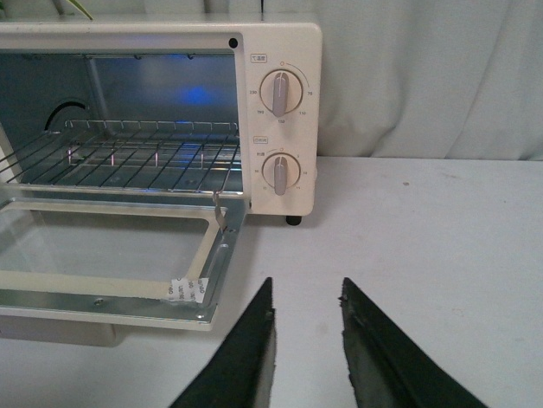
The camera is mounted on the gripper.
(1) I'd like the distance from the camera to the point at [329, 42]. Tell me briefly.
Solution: Looks like 45.3 centimetres.
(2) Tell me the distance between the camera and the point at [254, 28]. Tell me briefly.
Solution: 27.3 centimetres, roughly.
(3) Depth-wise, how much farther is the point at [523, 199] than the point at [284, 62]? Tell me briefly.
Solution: Close to 16.8 centimetres.
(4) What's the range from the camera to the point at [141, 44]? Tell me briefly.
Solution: Its depth is about 28.1 centimetres.
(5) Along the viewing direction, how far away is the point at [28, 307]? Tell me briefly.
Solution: I'd estimate 23.9 centimetres.
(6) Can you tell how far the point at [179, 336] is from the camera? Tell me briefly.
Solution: 26.6 centimetres or so.
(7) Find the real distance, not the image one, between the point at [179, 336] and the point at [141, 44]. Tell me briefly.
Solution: Around 23.6 centimetres.
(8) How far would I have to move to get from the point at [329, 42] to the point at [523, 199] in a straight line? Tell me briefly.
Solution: 33.0 centimetres or so.
